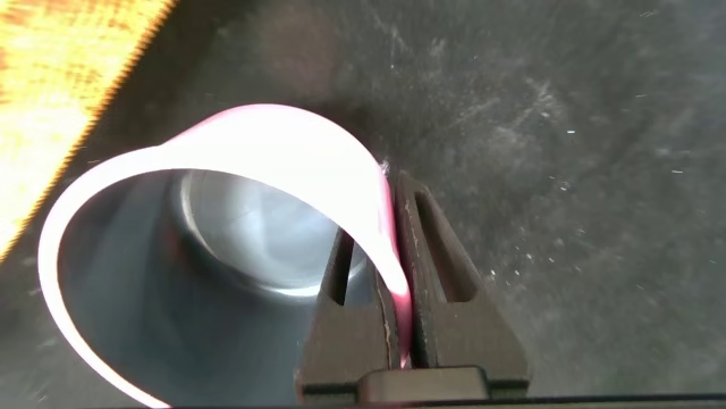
(1) Checking: how far is the point at (570, 238) from the point at (499, 115)?
A: 21 millimetres
B: 65 millimetres
C: 31 millimetres
D: 45 millimetres
Solution: B
(2) Is the camera closer to the point at (570, 238) than to the point at (655, 57)?
A: Yes
B: No
Solution: B
(3) What's the range from the camera to the point at (499, 115)?
A: 97 millimetres
B: 205 millimetres
C: 67 millimetres
D: 141 millimetres
Solution: D
(4) How distant is the point at (125, 113) from the point at (655, 57)?
A: 201 millimetres
B: 417 millimetres
C: 97 millimetres
Solution: A
(5) Guess how far the point at (408, 56) is from the lens.
A: 133 millimetres
B: 600 millimetres
C: 282 millimetres
Solution: A
(6) How far away from the viewer does the point at (30, 230) sit?
A: 1288 millimetres
B: 319 millimetres
C: 158 millimetres
D: 641 millimetres
Solution: C
(7) So how far is the point at (408, 56) from the point at (30, 230)?
A: 176 millimetres
B: 336 millimetres
Solution: A
